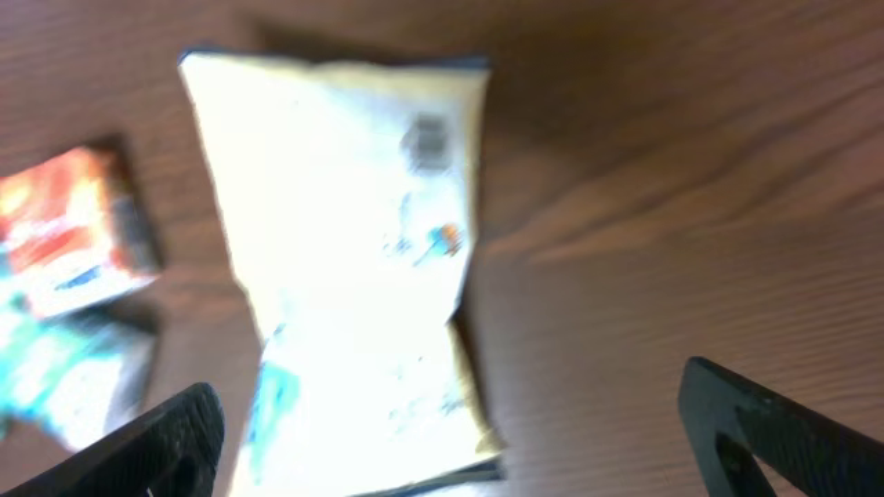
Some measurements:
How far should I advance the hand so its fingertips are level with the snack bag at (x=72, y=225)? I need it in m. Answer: The snack bag at (x=72, y=225) is 0.132 meters ahead.
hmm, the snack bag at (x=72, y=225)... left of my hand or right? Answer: Easy: left.
